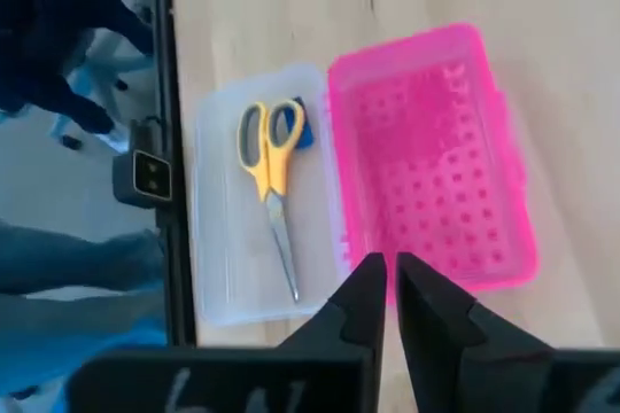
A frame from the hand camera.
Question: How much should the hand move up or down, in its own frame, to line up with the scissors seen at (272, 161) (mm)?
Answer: down: 27 mm

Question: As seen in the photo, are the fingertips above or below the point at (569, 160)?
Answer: below

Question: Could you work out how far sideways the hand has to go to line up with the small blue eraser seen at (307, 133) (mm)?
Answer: left: 56 mm

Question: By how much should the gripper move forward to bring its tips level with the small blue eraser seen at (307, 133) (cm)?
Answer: 25.4 cm

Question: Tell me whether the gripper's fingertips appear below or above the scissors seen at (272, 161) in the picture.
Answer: below

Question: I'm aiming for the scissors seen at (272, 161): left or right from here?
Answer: left

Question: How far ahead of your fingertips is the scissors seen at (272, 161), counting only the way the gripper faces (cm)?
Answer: 24.0 cm

